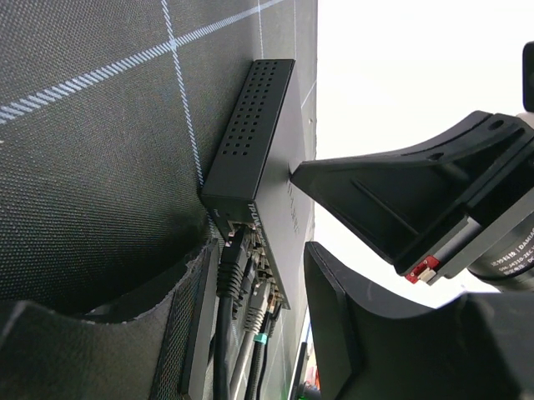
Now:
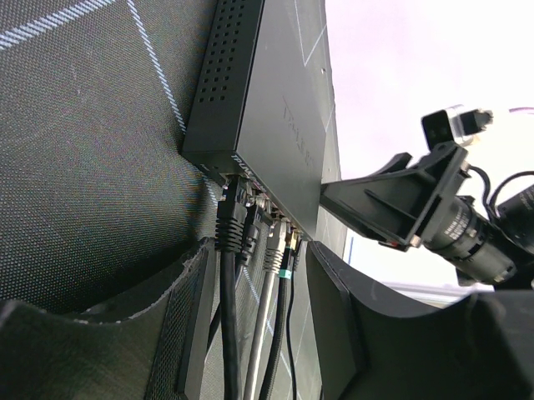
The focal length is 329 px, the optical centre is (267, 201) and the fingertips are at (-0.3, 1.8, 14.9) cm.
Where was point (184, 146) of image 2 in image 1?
[204, 189]
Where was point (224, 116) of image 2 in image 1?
[245, 169]
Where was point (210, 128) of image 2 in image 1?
[229, 176]
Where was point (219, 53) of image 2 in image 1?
[247, 110]
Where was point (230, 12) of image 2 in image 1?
[261, 76]
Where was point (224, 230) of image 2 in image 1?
[227, 274]
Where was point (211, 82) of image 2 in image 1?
[235, 139]
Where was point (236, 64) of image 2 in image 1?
[262, 120]
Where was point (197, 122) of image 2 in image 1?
[218, 170]
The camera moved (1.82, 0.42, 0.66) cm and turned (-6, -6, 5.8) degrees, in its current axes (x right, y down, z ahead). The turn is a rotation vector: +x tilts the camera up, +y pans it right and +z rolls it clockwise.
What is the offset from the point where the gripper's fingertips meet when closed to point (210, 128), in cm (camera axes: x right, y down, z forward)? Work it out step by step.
In image 1: (229, 176)
Lens distortion: small
Corrected for the turn = (229, 176) rotated by (6, 6, -5.8) degrees = (259, 144)
Disparity in x = 259 - 210 = 49 px
Pixels from centre = 259 - 267 = -8 px
Depth = (focal length * move right - pixels from centre * move ahead) / disparity = (329 * 1.82 - (-8) * 0.66) / 49 = (598.78 - (-5.28)) / 49 = 604.06 / 49 = 12.3 cm
Right of the camera = (x - centre x) * depth / focal length = (210 - 267) * 12.3 / 329 = -2.1 cm
Down from the camera = (y - centre y) * depth / focal length = (128 - 201) * 12.3 / 329 = -2.7 cm
From the fingertips = (right, down, depth) - fingertips = (-2.1, -2.7, 12.3) - (-0.3, 1.8, 14.9) = (-1.8, -4.5, -2.6) cm
Between the fingers? no
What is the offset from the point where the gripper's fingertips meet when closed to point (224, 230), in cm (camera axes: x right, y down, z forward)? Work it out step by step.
In image 1: (227, 274)
Lens distortion: small
Corrected for the turn = (227, 274) rotated by (6, 6, -5.8) degrees = (268, 240)
Disparity in x = 268 - 224 = 44 px
Pixels from centre = 268 - 267 = 1 px
Depth = (focal length * move right - pixels from centre * move ahead) / disparity = (329 * 1.82 - 1 * 0.66) / 44 = (598.78 - 0.66) / 44 = 598.12 / 44 = 13.6 cm
Right of the camera = (x - centre x) * depth / focal length = (224 - 267) * 13.6 / 329 = -1.8 cm
Down from the camera = (y - centre y) * depth / focal length = (230 - 201) * 13.6 / 329 = 1.2 cm
From the fingertips = (right, down, depth) - fingertips = (-1.8, 1.2, 13.6) - (-0.3, 1.8, 14.9) = (-1.5, -0.6, -1.3) cm
Between the fingers? maybe
